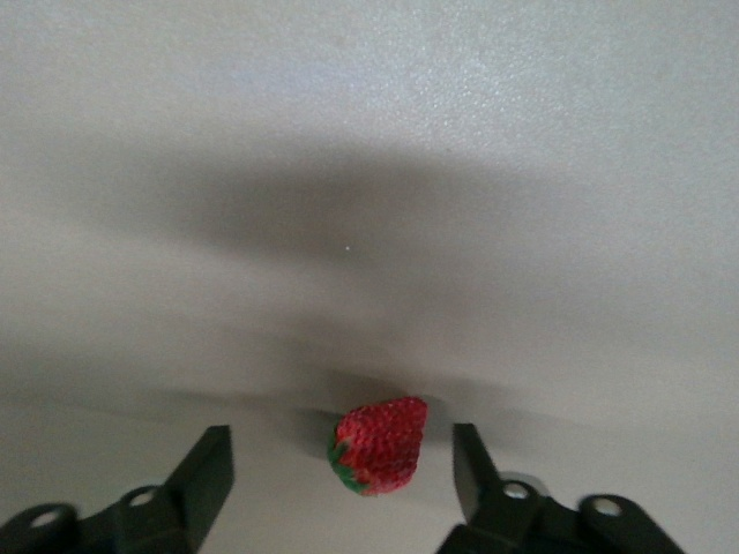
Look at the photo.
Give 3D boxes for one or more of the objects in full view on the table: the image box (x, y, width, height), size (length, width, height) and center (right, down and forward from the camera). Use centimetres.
1. red strawberry: [328, 397, 99, 99]; [3.1, 2.9, 2.4]; [0.3, 5.8, 16.2] cm

